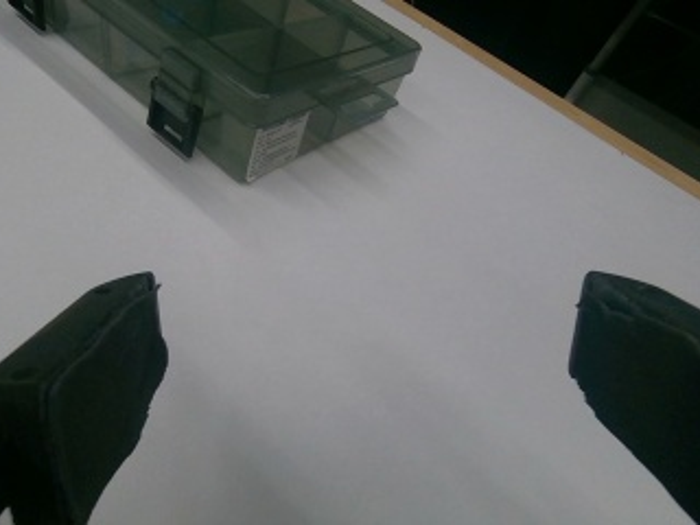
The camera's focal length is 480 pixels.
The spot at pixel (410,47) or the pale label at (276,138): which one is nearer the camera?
Between the pale label at (276,138) and the spot at pixel (410,47), the nearer to the camera turns out to be the pale label at (276,138).
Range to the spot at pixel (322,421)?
The depth of the spot at pixel (322,421) is 0.153 m.
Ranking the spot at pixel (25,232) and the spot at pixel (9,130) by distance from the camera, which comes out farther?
Comparing how far the spot at pixel (25,232) and the spot at pixel (9,130) are from the camera, the farther is the spot at pixel (9,130).
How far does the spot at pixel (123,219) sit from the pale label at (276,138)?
distance from the pale label at (276,138) to the spot at pixel (123,219) is roughly 0.072 m
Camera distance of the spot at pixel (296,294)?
Along the camera's viewing axis, the spot at pixel (296,294) is 0.183 m out.
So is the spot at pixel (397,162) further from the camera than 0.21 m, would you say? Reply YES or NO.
YES
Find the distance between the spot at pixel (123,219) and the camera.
From the lens, the spot at pixel (123,219) is about 0.179 m away.
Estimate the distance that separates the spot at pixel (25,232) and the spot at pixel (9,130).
A straight line from the spot at pixel (25,232) to the spot at pixel (9,130) would be 0.059 m long.
